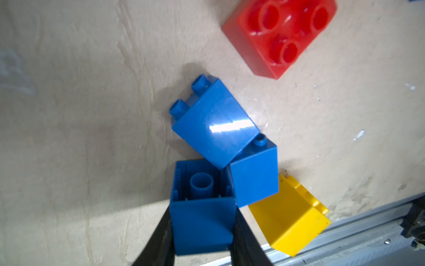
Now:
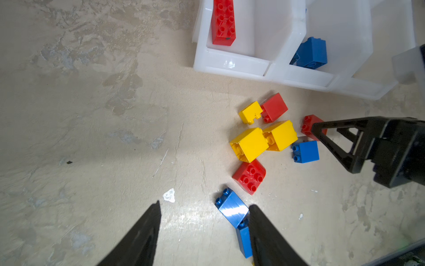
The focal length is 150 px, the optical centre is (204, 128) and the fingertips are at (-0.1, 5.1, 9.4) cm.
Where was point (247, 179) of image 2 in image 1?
[274, 14]
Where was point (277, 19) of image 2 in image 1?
out of view
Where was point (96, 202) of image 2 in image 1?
out of view
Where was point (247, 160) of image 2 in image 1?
out of view
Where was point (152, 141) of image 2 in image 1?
out of view
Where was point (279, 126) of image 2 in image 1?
out of view
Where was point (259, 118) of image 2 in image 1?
out of view
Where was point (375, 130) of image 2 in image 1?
out of view
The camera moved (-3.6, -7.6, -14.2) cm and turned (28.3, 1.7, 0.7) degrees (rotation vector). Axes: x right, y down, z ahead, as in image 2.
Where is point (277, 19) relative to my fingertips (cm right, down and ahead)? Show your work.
Match in image 1: out of view, so can't triangulate
Estimated depth ≈ 20.4 cm
Right of the camera ≈ 10.1 cm
Down from the camera ≈ -14.0 cm
Offset = (right, down, depth) - fingertips = (10.1, -14.0, 20.4) - (-0.1, 5.1, 9.4) = (10.2, -19.1, 11.0) cm
Would the fingertips close on that exact spot? no
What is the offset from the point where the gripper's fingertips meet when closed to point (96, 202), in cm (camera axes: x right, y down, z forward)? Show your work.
Match in image 1: out of view, so can't triangulate
Estimated depth ≈ 18.3 cm
Right of the camera ≈ -13.2 cm
Down from the camera ≈ 8.5 cm
Offset = (right, down, depth) - fingertips = (-13.2, 8.5, 18.3) - (-0.1, 5.1, 9.4) = (-13.1, 3.4, 8.9) cm
Would the fingertips close on that exact spot? no
